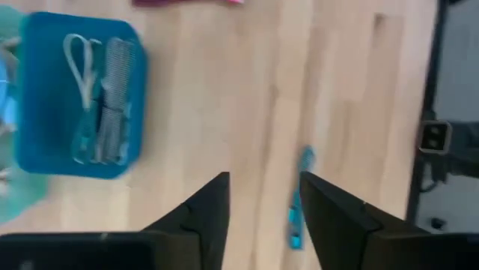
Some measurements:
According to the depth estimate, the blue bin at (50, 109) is 12.5 inches from the camera.
